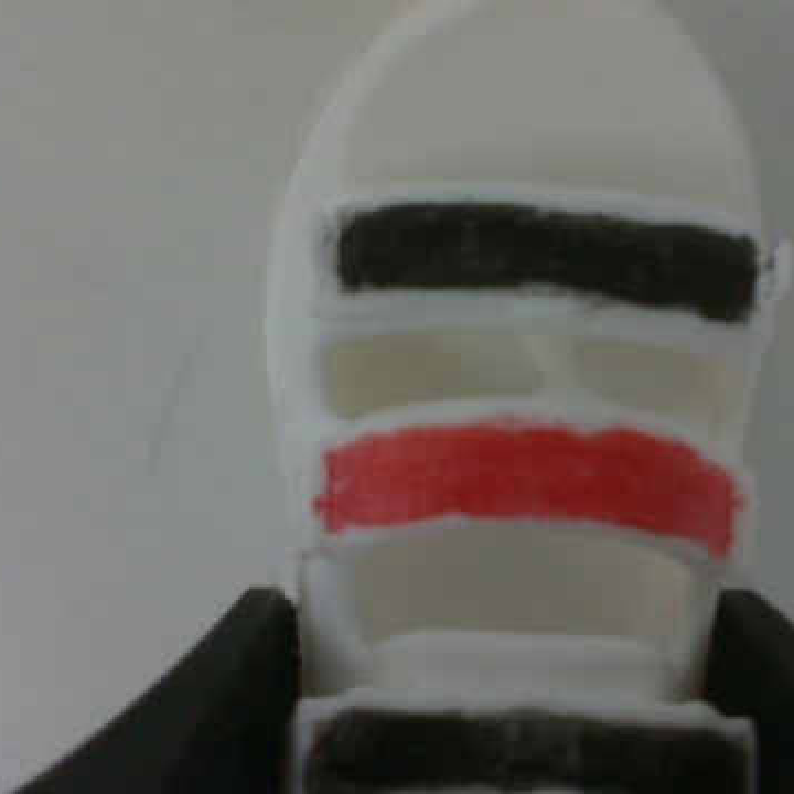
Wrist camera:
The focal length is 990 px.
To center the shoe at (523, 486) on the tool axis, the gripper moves 0.1 cm right and 3.4 cm up.
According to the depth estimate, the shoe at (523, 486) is 8.6 cm from the camera.
